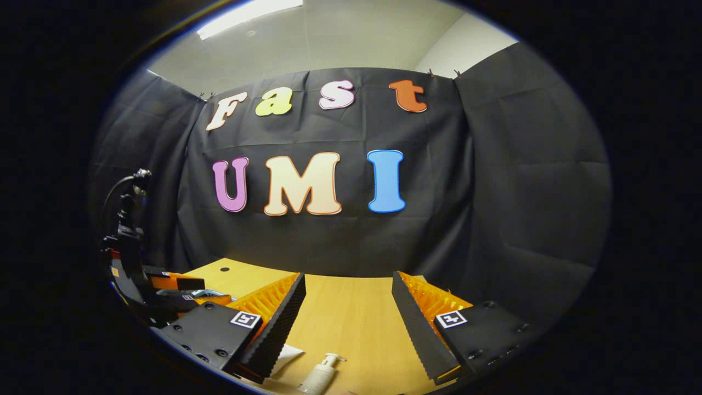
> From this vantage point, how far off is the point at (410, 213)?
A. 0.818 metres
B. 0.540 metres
A.
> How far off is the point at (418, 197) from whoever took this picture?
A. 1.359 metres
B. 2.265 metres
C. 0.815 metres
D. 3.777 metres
C.
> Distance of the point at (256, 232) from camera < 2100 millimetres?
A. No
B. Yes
B.
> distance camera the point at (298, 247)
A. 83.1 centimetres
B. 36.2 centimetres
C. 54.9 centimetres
A.
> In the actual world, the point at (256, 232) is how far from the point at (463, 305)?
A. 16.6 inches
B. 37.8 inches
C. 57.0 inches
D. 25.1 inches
B.
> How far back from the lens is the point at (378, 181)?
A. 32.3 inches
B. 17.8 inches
A.
